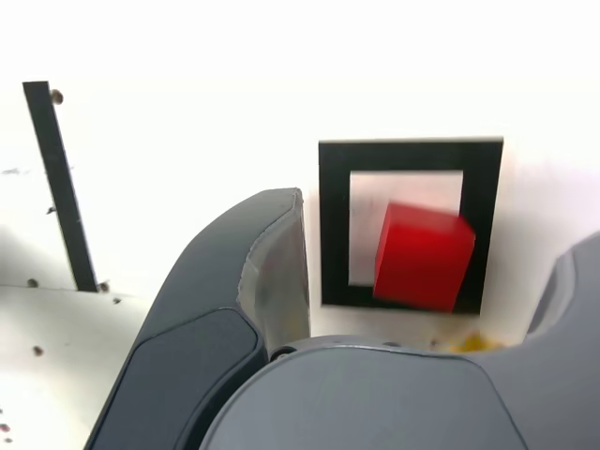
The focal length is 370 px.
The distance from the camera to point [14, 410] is 342mm.
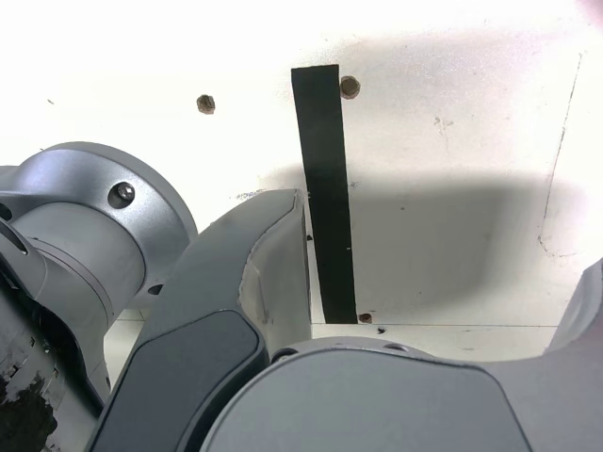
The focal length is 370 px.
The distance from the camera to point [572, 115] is 149mm.
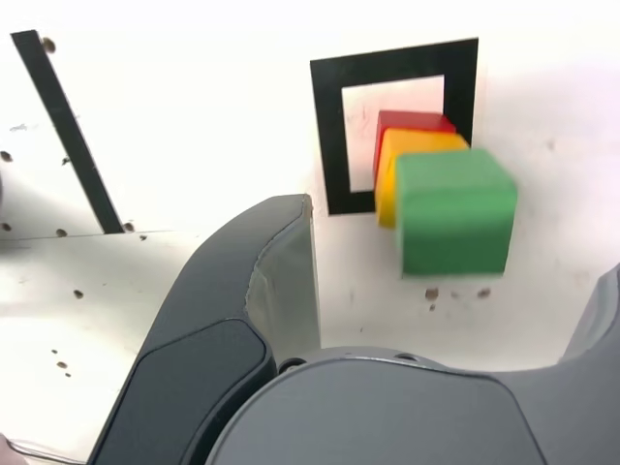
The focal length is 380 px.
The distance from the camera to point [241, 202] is 284mm.
